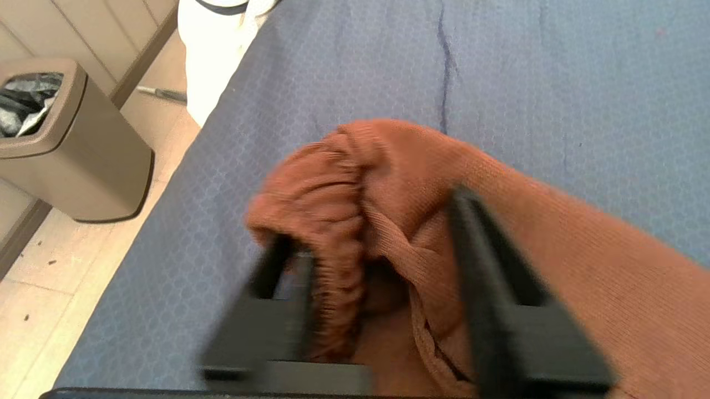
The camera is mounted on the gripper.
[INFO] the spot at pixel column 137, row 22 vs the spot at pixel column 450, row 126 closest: the spot at pixel column 450, row 126
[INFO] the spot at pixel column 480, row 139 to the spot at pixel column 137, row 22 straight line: 131.9 cm
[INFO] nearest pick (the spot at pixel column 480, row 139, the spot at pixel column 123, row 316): the spot at pixel column 123, row 316
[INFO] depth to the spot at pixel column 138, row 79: 118.5 cm
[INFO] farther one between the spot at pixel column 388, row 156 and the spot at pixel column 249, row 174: the spot at pixel column 249, row 174
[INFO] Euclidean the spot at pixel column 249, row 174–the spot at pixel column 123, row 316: 10.0 cm
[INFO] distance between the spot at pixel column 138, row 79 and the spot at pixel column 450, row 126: 127.8 cm
